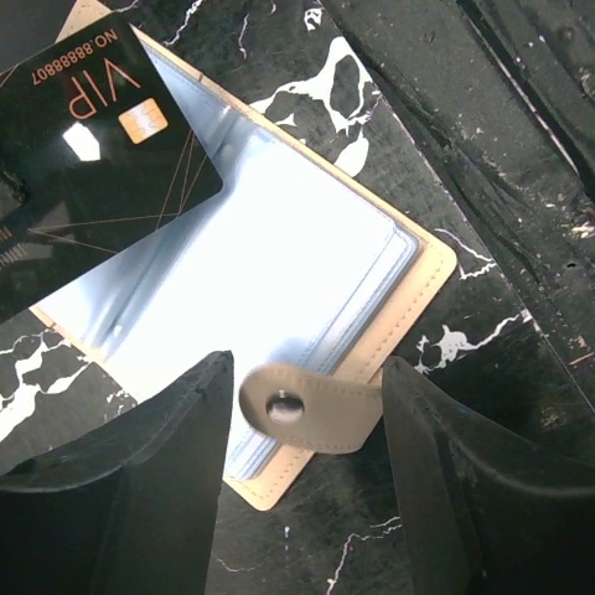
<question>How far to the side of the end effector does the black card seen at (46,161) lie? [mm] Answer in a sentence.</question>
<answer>Centering the tool tip on the black card seen at (46,161) calls for a sideways translation of 68 mm to the left.</answer>
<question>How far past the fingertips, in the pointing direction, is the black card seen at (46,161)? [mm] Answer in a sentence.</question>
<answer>The black card seen at (46,161) lies ahead of the gripper tips, along the gripper axis, by 37 mm.</answer>
